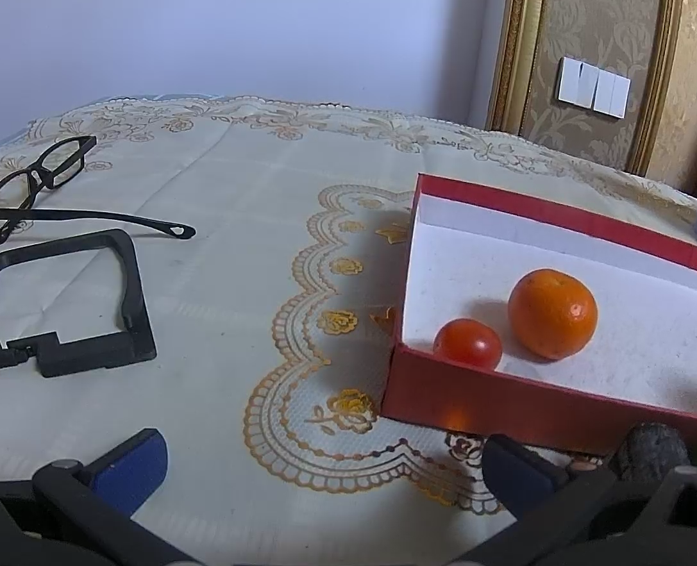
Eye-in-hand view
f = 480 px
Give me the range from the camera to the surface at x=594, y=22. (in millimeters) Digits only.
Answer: 746
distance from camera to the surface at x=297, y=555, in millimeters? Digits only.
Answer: 121
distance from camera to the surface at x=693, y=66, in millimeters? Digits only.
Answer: 822
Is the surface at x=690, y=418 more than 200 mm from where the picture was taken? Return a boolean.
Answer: false
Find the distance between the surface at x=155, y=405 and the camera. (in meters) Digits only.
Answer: 0.164
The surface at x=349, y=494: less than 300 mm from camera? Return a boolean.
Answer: true
